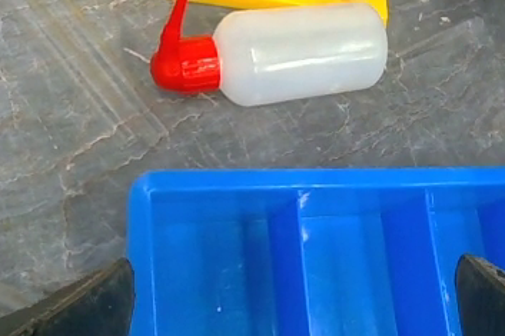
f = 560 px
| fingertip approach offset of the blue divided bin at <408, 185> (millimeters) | 123 |
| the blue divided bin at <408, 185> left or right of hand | right |
